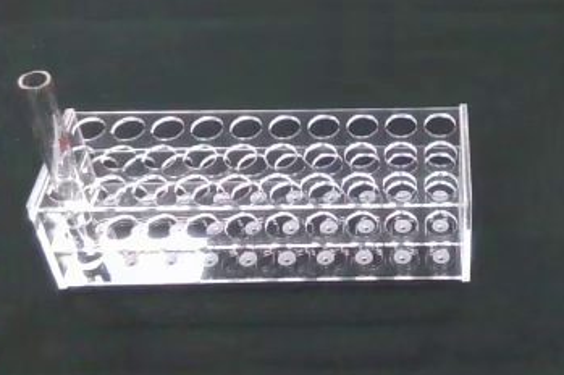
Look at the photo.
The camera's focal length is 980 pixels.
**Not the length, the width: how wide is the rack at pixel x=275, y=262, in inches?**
Approx. 4.1 inches.

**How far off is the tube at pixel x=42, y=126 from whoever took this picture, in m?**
Approx. 0.540 meters.

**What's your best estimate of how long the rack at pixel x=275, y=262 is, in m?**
Approx. 0.251 meters.

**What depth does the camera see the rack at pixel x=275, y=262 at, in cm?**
Approx. 61.0 centimeters.

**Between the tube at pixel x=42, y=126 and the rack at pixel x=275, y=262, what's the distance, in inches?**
Approx. 6.4 inches.

